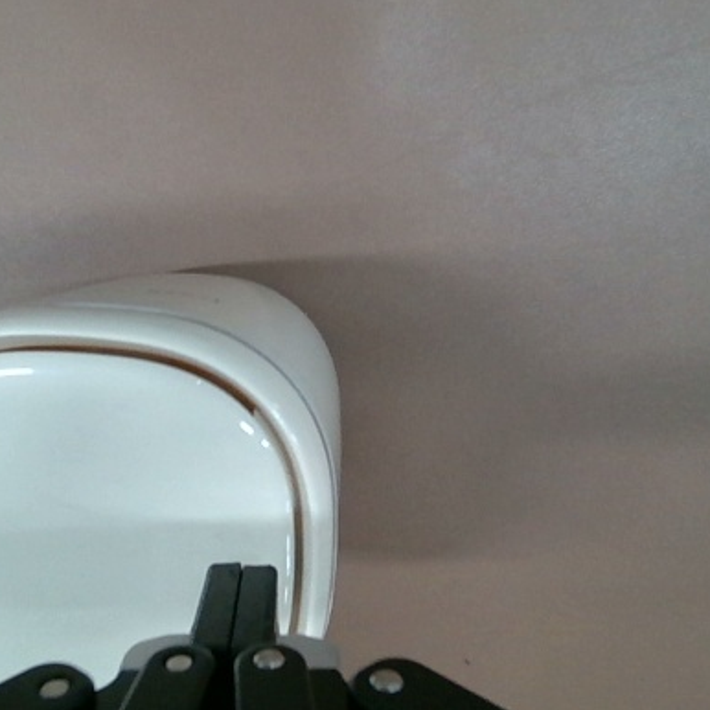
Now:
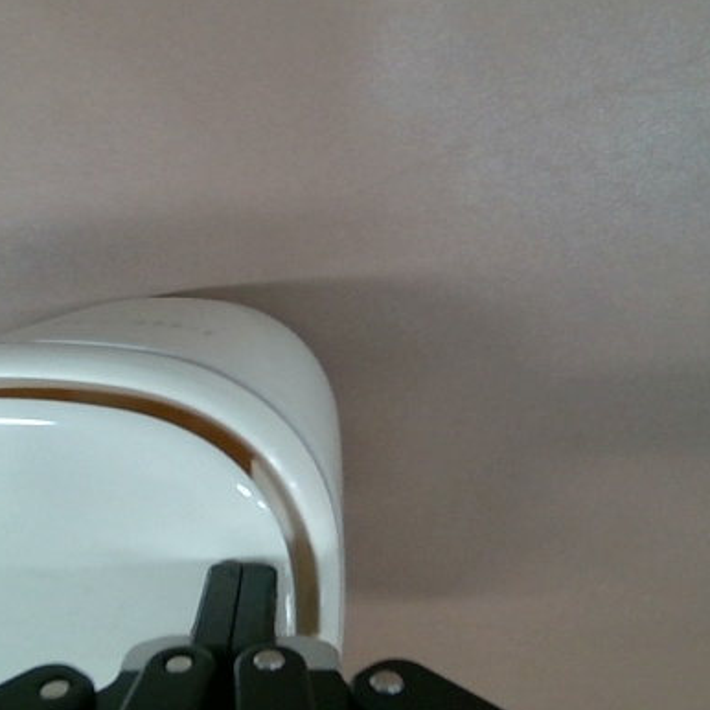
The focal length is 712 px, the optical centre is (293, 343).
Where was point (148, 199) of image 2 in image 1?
[159, 183]
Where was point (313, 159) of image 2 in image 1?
[314, 145]
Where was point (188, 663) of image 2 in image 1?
on the gripper
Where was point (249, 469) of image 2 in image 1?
[253, 418]
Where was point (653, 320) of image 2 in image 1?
[634, 299]
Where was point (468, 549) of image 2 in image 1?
[458, 513]
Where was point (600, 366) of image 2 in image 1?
[583, 342]
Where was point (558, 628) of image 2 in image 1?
[542, 588]
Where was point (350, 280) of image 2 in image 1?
[348, 260]
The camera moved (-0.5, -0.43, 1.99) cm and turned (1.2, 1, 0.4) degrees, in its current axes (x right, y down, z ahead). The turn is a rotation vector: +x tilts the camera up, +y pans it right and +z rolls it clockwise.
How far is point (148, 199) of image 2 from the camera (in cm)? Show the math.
In image 1: (159, 183)
Lens distortion: small
Without the rotation = (159, 183) rotated by (-1.2, -1, -0.4) degrees = (146, 199)
Parallax in x = 146 - 148 = -2 px, too small to triangulate
Estimated depth: about 28.7 cm
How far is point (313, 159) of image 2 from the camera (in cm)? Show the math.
In image 1: (314, 145)
Lens distortion: small
Without the rotation = (314, 145) rotated by (-1.2, -1, -0.4) degrees = (300, 161)
Parallax in x = 300 - 313 = -13 px
Pixels from centre = 300 - 293 = 7 px
Depth = (focal length * move right - pixels from centre * move ahead) / parallax = (712 * (-0.5) - 7 * 1.99) / (-13) = (-356 - 13.93) / (-13) = -369.93 / (-13) = 28.5 cm
